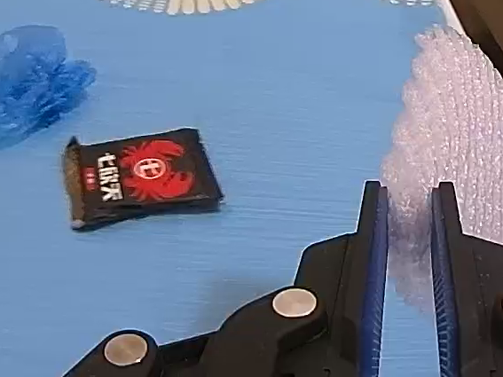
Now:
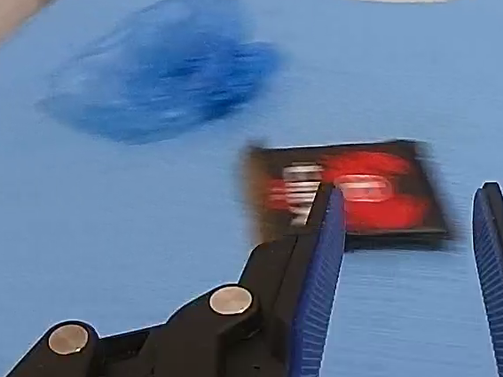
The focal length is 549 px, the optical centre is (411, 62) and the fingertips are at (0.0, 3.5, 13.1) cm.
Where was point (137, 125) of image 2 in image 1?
out of view
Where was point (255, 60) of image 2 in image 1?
[71, 76]
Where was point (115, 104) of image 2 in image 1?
out of view
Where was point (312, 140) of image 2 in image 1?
[118, 135]
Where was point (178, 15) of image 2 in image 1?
[11, 46]
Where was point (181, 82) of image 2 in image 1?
[17, 100]
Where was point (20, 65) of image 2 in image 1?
out of view
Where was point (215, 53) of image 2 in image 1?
[41, 73]
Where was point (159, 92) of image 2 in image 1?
[2, 109]
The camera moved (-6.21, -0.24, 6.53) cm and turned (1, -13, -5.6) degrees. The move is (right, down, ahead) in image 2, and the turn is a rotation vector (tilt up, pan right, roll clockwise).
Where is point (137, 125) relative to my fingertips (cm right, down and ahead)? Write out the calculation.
Match in image 1: out of view, so can't triangulate
Depth by eye ≈ 23.5 cm
Right of the camera ≈ -12.9 cm
Down from the camera ≈ 3.0 cm
Offset = (right, down, depth) − fingertips = (-12.9, 3.0, 23.5) − (0.0, 3.5, 13.1) = (-12.9, -0.5, 10.4) cm
Between the fingers? no
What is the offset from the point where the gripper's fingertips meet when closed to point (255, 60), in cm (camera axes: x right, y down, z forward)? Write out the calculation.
Match in image 1: (71, 76)
Lens distortion: too large to triangulate
Depth by eye ≈ 28.1 cm
Right of the camera ≈ -8.2 cm
Down from the camera ≈ -0.1 cm
Offset = (right, down, depth) − fingertips = (-8.2, -0.1, 28.1) − (0.0, 3.5, 13.1) = (-8.2, -3.6, 15.0) cm
Between the fingers? no
